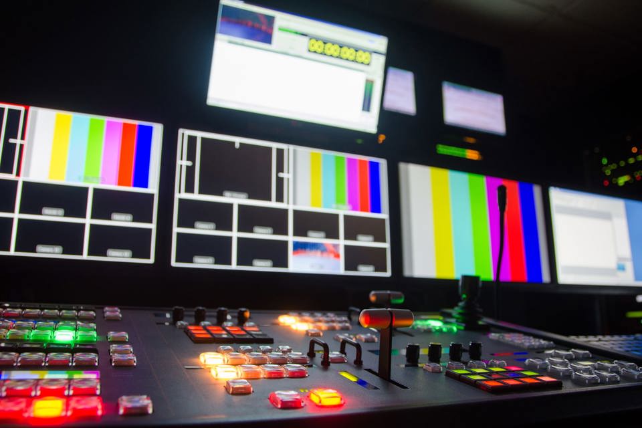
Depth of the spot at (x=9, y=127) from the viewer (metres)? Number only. 1.39
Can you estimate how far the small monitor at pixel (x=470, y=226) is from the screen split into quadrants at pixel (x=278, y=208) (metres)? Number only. 0.60
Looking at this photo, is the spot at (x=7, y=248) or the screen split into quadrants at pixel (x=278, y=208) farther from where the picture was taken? screen split into quadrants at pixel (x=278, y=208)
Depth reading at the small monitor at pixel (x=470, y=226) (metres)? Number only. 1.79
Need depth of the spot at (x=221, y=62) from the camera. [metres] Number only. 1.75
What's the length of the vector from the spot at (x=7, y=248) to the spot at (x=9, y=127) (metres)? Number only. 0.28
